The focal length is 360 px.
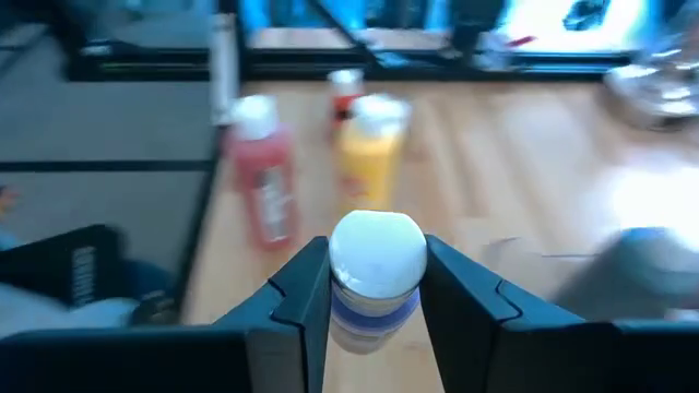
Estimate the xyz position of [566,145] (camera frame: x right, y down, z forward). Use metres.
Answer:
(0.303, -0.064, 0.491)

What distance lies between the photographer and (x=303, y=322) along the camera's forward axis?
61 mm

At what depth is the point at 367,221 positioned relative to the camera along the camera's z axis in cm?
9.5

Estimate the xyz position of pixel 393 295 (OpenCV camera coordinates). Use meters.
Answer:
(0.011, 0.025, 0.087)

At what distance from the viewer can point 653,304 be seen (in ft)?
0.69

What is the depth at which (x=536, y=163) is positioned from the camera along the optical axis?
0.47 m

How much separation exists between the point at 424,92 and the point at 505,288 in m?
0.53

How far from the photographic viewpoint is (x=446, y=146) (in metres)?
0.48

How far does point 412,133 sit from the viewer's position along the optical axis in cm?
49.7

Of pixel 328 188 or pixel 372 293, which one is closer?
pixel 372 293

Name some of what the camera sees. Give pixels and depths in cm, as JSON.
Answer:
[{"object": "white cap", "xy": [377, 251], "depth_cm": 9.1}]

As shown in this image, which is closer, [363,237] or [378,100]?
[363,237]

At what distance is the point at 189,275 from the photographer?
34.5cm

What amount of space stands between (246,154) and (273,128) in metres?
0.03

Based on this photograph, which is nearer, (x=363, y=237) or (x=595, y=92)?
(x=363, y=237)

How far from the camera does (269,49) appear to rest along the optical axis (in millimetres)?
594

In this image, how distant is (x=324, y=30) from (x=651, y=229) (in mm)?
612

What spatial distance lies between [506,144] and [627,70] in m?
0.26
